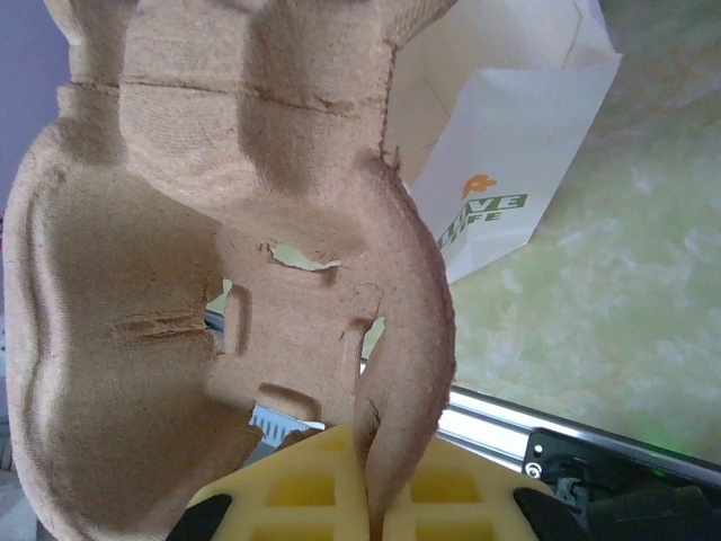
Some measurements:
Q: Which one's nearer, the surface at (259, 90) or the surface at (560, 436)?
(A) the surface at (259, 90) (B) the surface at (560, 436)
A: A
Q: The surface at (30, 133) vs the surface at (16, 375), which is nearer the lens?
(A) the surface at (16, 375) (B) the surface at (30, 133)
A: A
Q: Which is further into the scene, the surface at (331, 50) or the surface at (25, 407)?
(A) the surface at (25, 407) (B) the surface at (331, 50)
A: A
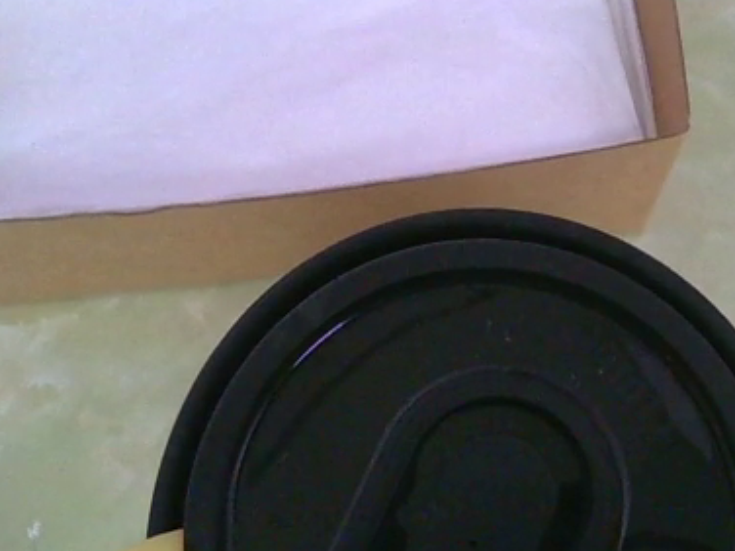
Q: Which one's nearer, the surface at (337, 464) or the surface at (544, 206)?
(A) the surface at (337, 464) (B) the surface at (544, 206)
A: A
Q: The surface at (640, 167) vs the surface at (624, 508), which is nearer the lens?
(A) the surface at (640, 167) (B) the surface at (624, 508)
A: B
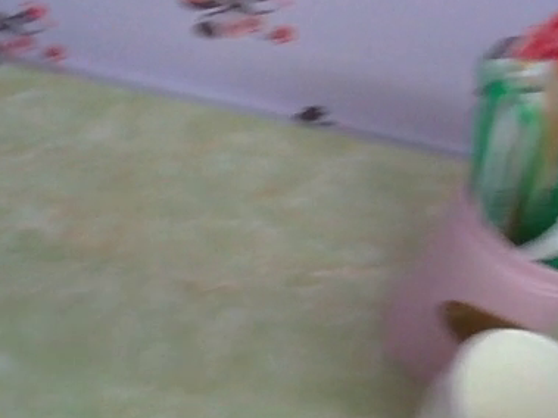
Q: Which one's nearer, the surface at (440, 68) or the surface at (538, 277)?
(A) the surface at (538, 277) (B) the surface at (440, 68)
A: A
